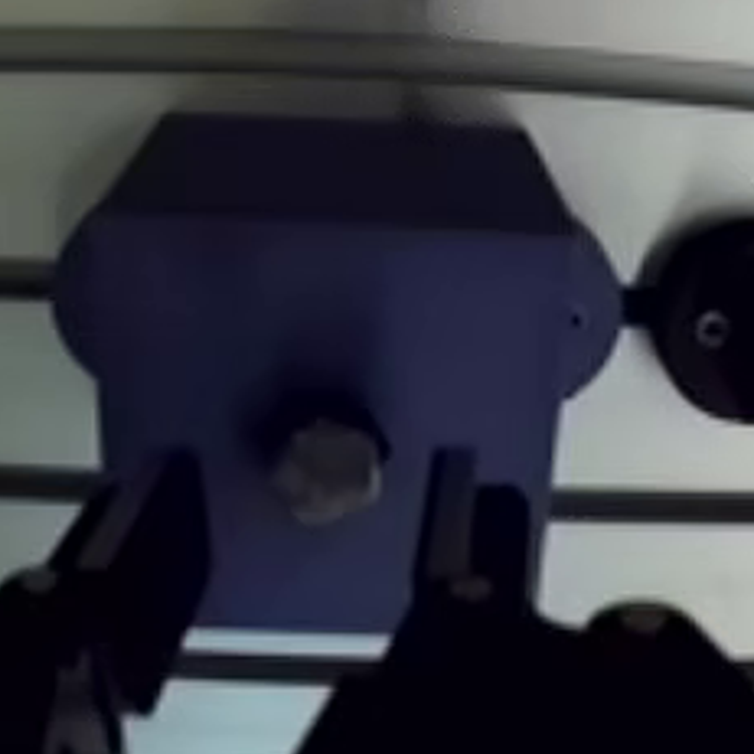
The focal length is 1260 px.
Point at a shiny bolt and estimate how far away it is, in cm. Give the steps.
Location: (328, 478)
Edge pixels: (279, 494), (378, 444)
Size in pixels = sqrt((378 - 279)**2 + (494 - 444)**2) = 111 px
Physical size ~ 1.8 cm
Depth = focal length * physical size / size in pixels = 1260 * 1.8 / 111 = 20.4 cm
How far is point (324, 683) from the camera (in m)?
0.303
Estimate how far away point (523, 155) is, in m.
0.231
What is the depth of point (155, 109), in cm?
24.2
